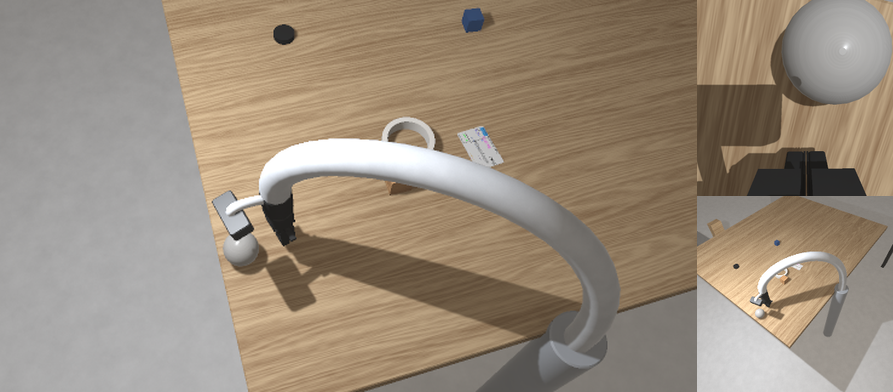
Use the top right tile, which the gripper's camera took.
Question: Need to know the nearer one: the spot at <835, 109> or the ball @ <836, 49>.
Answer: The ball @ <836, 49>.

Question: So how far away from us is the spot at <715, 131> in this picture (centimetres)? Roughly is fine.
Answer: 17 centimeters.

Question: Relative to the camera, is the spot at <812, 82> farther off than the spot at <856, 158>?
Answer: Nope.

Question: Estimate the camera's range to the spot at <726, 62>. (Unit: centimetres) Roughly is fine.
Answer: 16 centimeters.

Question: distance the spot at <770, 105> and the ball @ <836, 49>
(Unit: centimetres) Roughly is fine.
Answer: 8 centimeters.

